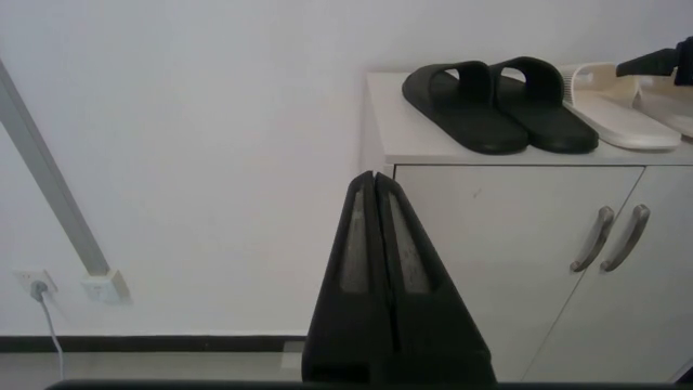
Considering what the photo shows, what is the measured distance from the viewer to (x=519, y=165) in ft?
0.907

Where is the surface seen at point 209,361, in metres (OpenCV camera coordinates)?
(-0.290, 0.349, 0.759)

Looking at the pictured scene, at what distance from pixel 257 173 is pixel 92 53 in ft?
0.841

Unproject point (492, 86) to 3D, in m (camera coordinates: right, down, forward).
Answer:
(0.143, -0.110, 0.333)

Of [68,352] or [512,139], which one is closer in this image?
[512,139]

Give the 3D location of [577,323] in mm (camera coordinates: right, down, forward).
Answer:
(279, 145, 409)

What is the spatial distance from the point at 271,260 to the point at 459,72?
1.479 ft

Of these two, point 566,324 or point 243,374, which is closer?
point 566,324

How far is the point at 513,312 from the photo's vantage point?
390mm

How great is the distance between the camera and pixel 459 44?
45.6 cm

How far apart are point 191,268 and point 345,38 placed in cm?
47.8

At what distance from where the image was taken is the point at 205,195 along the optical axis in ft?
1.830

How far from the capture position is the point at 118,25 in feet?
1.395

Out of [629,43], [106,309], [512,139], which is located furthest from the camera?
[106,309]

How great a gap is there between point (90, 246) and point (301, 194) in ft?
1.249

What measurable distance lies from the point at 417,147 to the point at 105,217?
54.5 centimetres

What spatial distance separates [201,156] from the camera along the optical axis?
522mm

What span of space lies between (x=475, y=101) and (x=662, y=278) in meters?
0.284

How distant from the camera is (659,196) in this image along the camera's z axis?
30.5 cm

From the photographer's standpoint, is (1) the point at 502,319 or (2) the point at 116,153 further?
(2) the point at 116,153

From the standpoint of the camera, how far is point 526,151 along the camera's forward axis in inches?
11.05

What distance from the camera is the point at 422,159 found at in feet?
0.881

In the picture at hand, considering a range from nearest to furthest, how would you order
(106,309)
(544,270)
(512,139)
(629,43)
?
(512,139) → (544,270) → (629,43) → (106,309)
